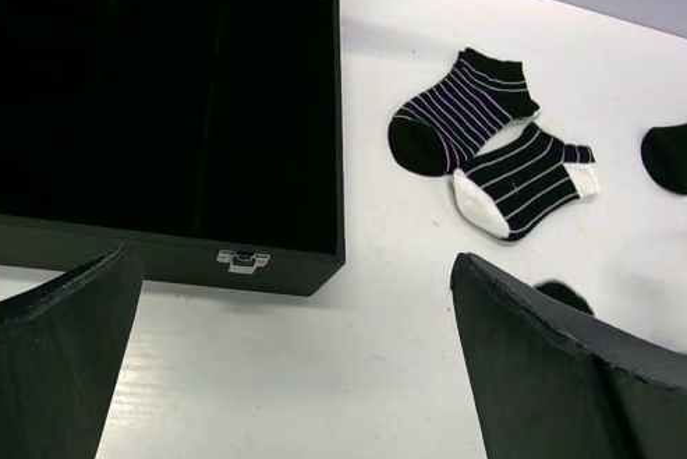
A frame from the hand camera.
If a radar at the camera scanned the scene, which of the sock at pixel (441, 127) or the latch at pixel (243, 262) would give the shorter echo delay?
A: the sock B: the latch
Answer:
B
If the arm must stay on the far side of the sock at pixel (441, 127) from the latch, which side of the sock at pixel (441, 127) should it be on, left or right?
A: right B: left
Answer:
A
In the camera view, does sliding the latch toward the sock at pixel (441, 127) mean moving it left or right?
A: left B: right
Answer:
B
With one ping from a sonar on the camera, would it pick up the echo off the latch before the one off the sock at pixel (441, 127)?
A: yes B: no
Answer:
A
